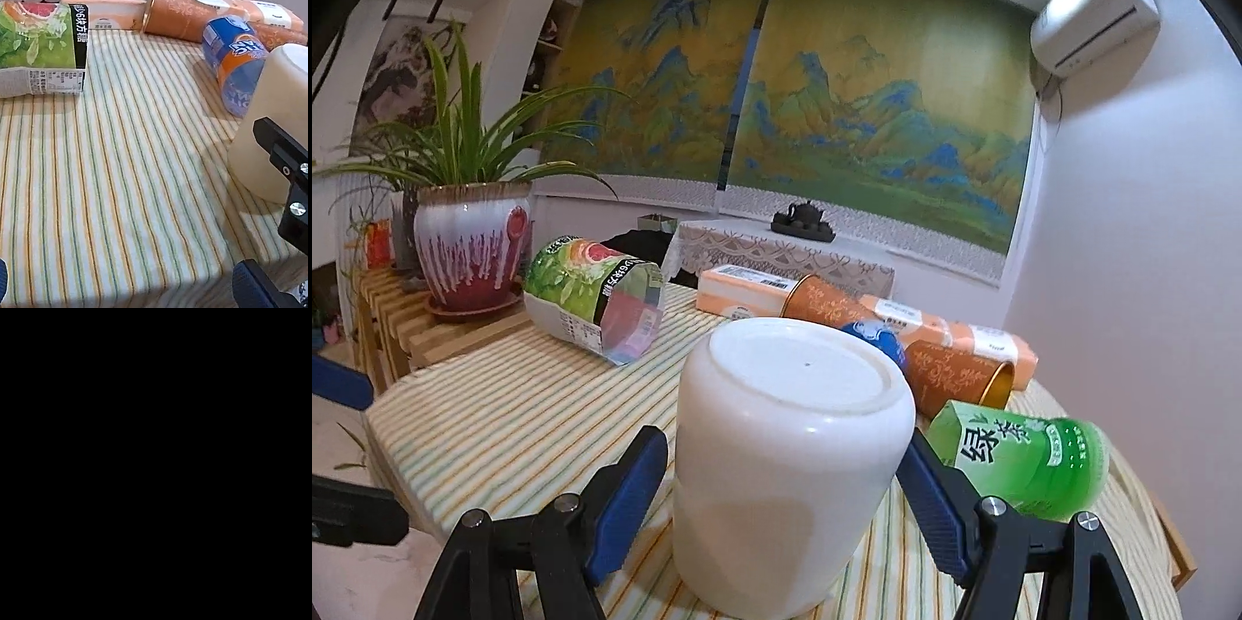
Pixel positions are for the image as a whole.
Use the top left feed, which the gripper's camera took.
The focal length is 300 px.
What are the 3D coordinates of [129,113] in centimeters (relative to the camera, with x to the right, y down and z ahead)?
(-2.1, -3.4, 25.8)

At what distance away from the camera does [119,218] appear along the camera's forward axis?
18.2 centimetres

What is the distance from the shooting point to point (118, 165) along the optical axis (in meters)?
0.214

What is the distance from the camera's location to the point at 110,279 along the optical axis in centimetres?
15.3

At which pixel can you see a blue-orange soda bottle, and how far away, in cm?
(238, 63), 25.2 cm

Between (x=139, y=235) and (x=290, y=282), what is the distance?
154 millimetres

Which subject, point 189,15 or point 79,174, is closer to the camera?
point 79,174

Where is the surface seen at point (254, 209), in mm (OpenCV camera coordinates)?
(72, 38, 206)

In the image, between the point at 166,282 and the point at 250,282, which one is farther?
the point at 166,282

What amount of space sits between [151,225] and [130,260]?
28 mm

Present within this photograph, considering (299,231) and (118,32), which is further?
(118,32)

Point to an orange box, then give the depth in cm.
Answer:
[104,4], 36.1 cm

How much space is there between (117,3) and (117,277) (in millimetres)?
340

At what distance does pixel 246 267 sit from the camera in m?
0.100

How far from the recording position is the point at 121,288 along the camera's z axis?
0.150 meters

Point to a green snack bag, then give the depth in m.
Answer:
(25, 53), 0.202 m

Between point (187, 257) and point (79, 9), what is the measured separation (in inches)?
7.77

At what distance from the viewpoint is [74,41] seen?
21.1 cm

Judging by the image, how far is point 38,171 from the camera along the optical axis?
0.197m

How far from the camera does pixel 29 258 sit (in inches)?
5.96

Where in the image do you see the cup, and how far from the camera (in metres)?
(292, 113), 0.169 metres
